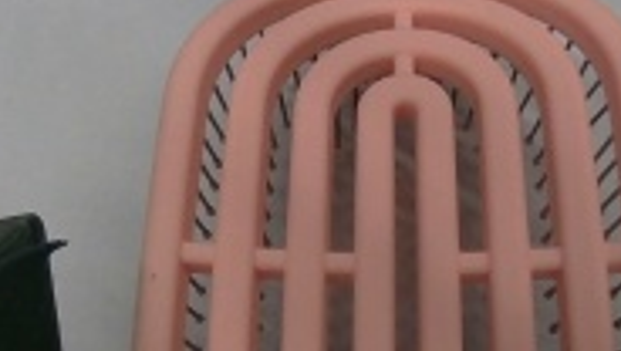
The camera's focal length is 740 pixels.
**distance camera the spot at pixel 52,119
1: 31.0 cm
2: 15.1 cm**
2

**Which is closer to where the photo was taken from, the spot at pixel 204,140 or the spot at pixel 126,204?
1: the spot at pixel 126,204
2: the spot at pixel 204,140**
2

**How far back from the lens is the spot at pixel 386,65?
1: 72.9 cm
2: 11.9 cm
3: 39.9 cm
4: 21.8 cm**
2

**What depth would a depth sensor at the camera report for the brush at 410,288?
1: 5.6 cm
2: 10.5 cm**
2

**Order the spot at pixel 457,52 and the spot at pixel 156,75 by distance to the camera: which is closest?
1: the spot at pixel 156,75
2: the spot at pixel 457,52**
2

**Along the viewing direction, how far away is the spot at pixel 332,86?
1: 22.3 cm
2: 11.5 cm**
2

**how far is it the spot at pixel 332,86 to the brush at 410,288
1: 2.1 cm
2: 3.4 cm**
2

